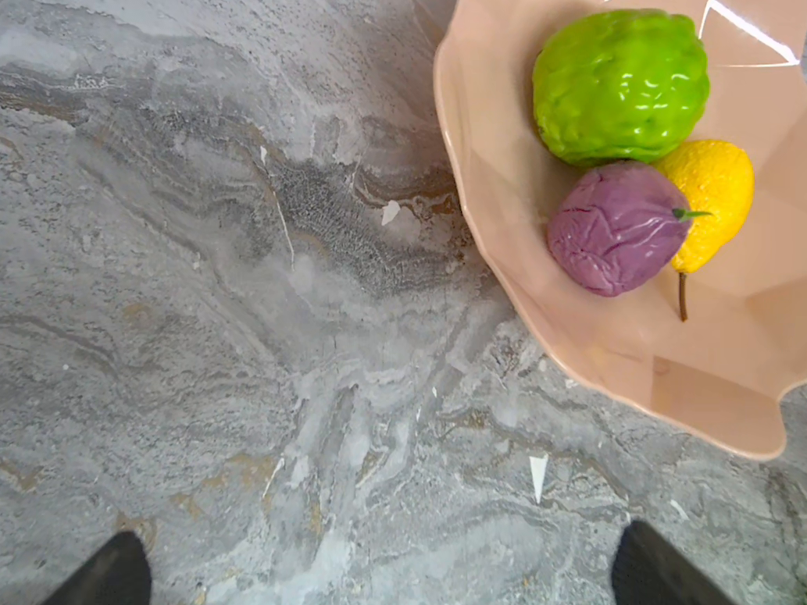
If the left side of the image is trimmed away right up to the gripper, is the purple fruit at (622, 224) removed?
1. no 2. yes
1
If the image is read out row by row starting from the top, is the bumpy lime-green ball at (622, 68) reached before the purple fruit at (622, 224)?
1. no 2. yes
2
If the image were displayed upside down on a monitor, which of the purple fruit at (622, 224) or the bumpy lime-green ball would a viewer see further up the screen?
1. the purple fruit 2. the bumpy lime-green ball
1
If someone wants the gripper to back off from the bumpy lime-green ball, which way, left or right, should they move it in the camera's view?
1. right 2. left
2
